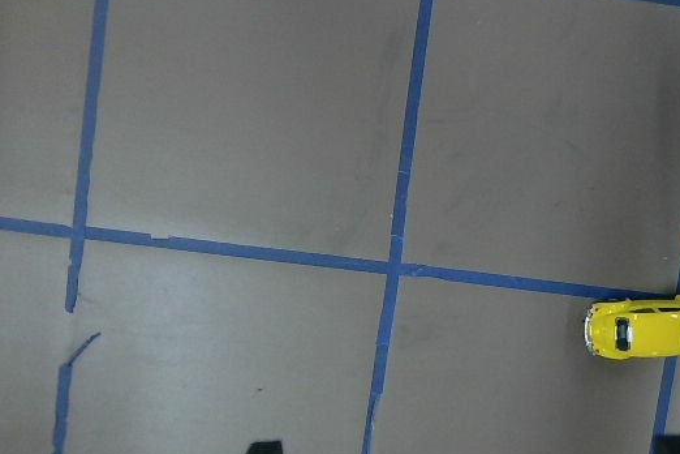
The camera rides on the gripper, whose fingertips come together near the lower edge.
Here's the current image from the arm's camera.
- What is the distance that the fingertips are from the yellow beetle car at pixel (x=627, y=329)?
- about 0.338 meters
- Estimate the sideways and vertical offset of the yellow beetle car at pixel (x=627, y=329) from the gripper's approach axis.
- right by 0.146 meters and down by 0.050 meters
